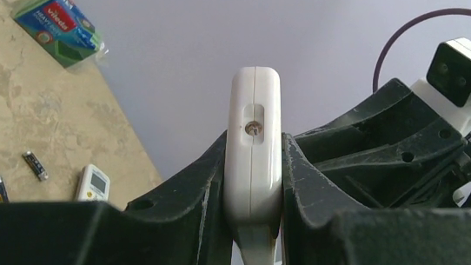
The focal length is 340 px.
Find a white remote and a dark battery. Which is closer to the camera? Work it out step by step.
White remote: at (95, 182), depth ≈ 49.8 cm
Dark battery: at (29, 156), depth ≈ 42.8 cm
Compare the depths: 42.8 < 49.8
Closer: dark battery
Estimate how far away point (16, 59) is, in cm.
51.1
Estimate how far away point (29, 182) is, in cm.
41.7
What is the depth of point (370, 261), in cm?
3.0
